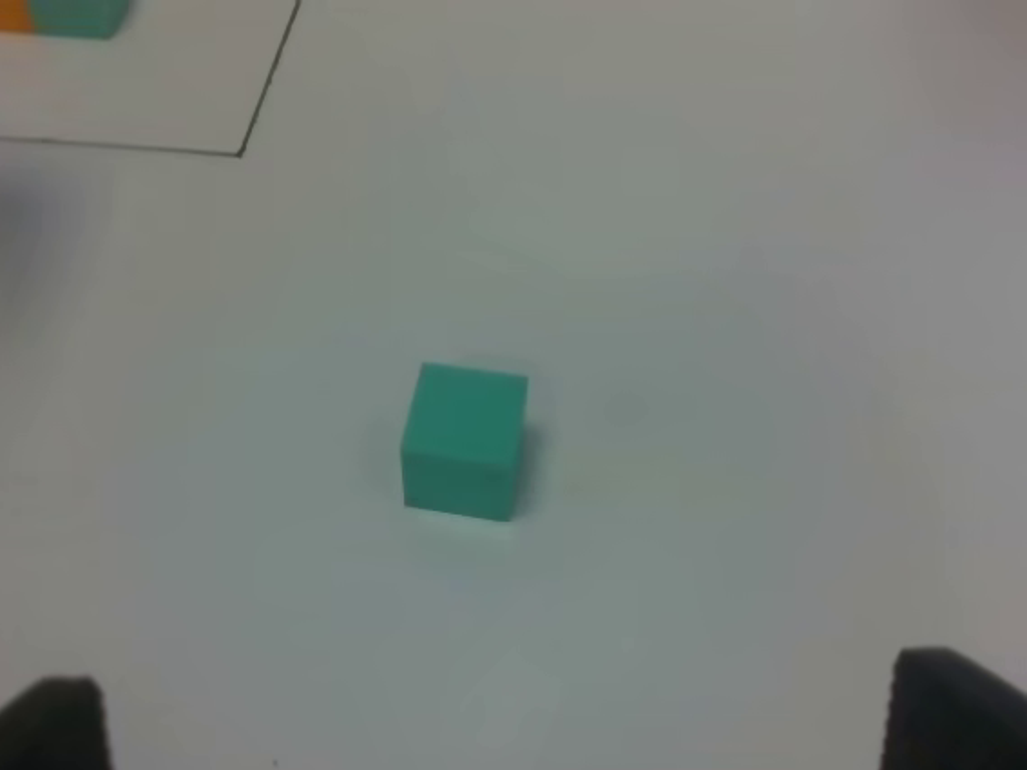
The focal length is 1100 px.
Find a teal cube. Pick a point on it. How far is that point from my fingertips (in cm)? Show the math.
Where the fingertips would meet: pixel (474, 711), depth ≈ 12.0 cm
Teal cube: pixel (466, 441), depth ≈ 39.1 cm
Forward = object depth − fingertip depth = 39.1 − 12.0 = 27.1 cm
Right of the fingertips ≈ 0.3 cm
Down from the fingertips ≈ -2.8 cm
Distance = √(forward² + right² + down²) = √(27.1² + 0.3² + (-2.8)²) = 27.2 cm
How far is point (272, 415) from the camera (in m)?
0.446
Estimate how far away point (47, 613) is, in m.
0.391
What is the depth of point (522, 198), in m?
0.526
